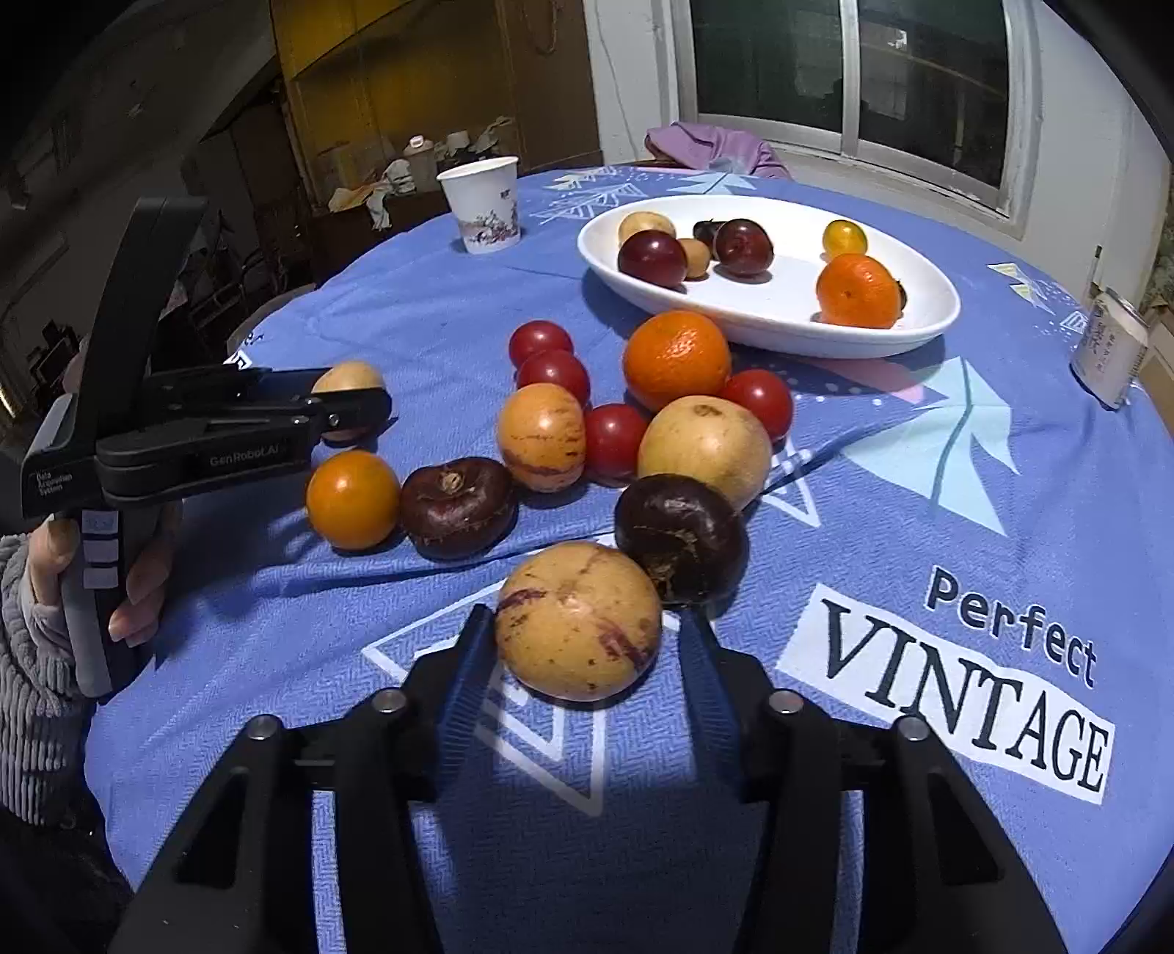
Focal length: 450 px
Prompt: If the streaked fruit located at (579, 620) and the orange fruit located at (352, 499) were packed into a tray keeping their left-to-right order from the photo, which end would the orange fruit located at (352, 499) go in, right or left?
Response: Left

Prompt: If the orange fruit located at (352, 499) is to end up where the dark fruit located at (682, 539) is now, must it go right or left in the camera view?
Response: Right

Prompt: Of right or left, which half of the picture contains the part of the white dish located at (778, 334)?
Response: Right

